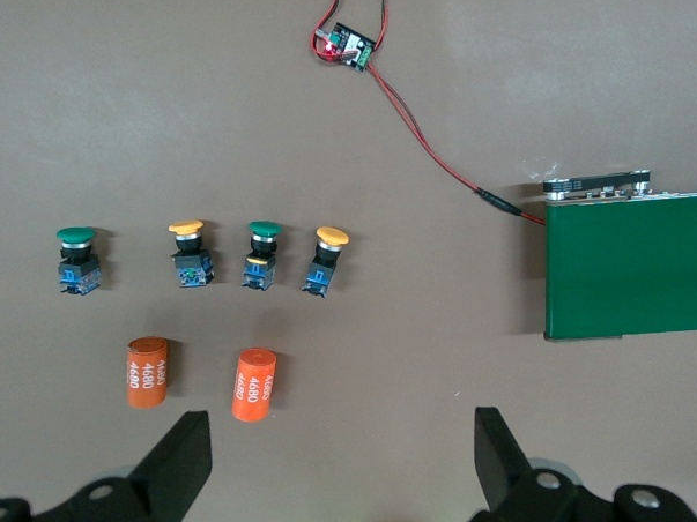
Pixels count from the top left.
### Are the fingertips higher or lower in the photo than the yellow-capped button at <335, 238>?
lower

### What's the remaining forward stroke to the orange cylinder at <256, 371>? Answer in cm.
37.4 cm

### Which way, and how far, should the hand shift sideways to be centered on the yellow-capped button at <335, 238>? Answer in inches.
1.3 in to the left

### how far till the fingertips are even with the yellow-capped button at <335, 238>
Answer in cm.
35.6 cm

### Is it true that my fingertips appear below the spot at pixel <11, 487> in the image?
no

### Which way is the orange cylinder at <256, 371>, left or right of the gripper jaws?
left

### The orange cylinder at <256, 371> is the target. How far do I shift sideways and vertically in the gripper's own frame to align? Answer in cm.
13.4 cm to the left, 12.0 cm down

